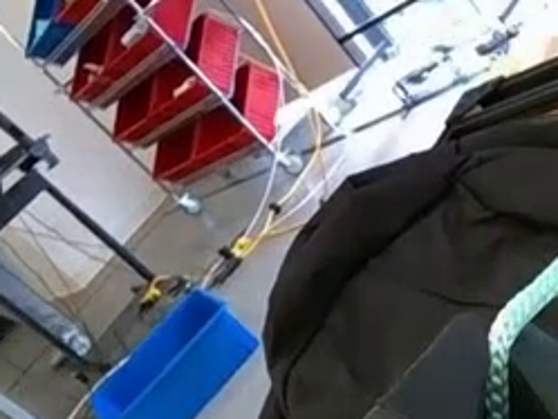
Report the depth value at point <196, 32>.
3816 mm
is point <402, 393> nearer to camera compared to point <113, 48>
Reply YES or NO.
YES
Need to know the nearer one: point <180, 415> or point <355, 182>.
point <355, 182>
